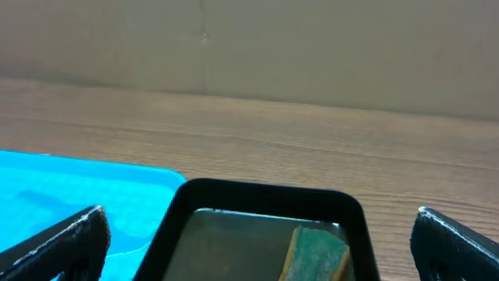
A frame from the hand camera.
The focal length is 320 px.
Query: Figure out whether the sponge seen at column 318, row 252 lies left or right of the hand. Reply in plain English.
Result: That's right.
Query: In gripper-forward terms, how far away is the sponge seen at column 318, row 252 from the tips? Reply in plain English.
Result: Approximately 12.4 cm.
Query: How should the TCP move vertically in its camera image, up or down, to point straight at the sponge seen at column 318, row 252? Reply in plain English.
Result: Down, in the image.
